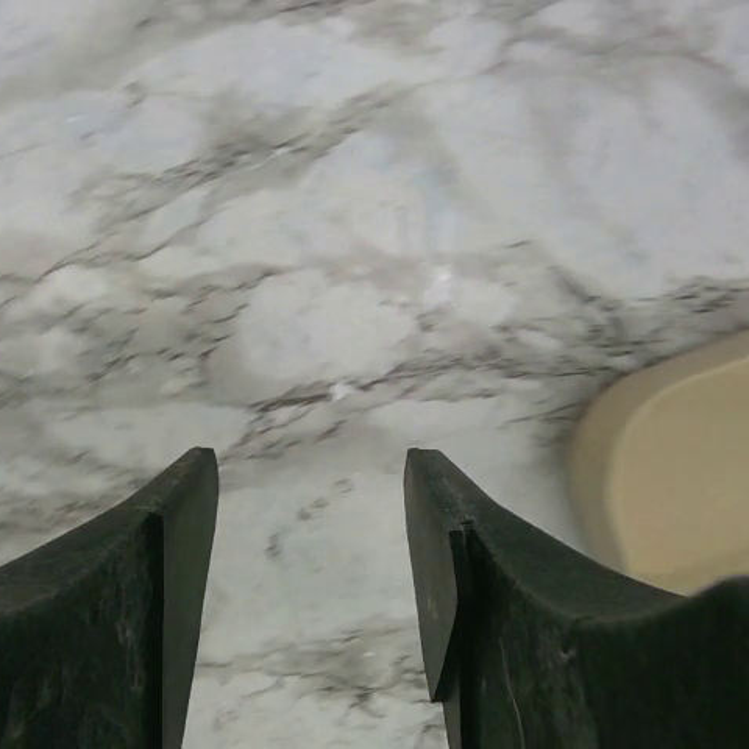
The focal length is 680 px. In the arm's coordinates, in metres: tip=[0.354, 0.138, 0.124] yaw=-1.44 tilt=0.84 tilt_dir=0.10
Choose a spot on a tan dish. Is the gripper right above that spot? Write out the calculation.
Tan dish: at (699, 459)
Where the gripper would land: (313, 415)
Error right in the picture ≈ 0.155 m
Error up in the picture ≈ -0.020 m
Picture right, in the arm's axes = (cos(yaw), sin(yaw)) = (cos(-1.44), sin(-1.44)) = (0.130, -0.991)
Picture up, in the arm's axes = (-sin(yaw), cos(yaw)) = (0.991, 0.130)
Move = error right × picture right + error up × picture up = 0.155 × (0.130, -0.991) + (-0.020) × (0.991, 0.130) = (0.000, -0.156) m
New position = tip + move = (0.354, 0.138) + (0.000, -0.156) = (0.354, -0.018) m
Length of the move = √(0.000² + (-0.156)²) = 0.156 m
Lined up (within 0.02 m)? 0.156 ≥ 0.02, so no
